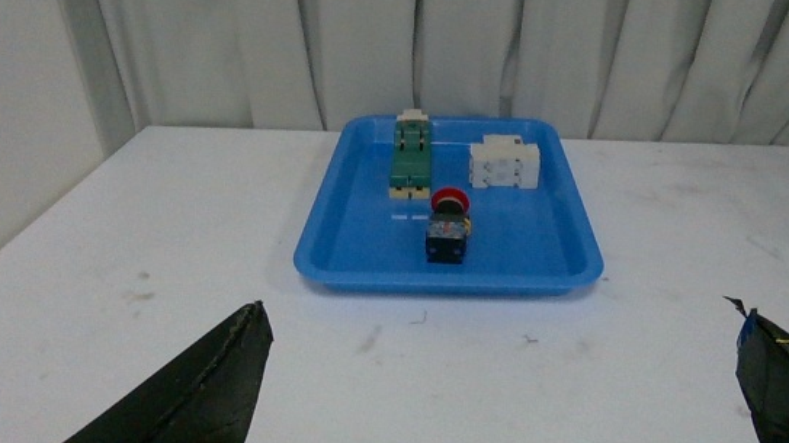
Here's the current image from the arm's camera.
| the white blocky component near (503, 160)–the blue tray near (532, 243) distance | 0.110 m. |
| width of the green terminal block in scene | 0.042 m. |
| gripper opening for the white blocky component near (503, 160) | 0.076 m. |
| the white blocky component near (503, 160) depth from viewpoint | 0.628 m. |
